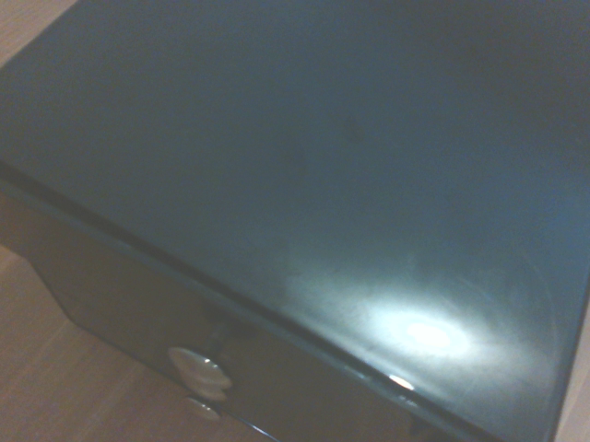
- is the spot at pixel column 575, row 385 further away than 20 inches from cam
Write 1 for yes and 0 for no.
- 0
- Next, the distance between the spot at pixel column 123, row 353 and the spot at pixel column 575, row 385.
- 9.3 inches.
- Check whether the distance from the camera to the spot at pixel column 123, row 353 exceeds 20 inches. Write 1 for yes and 0 for no.
- 0
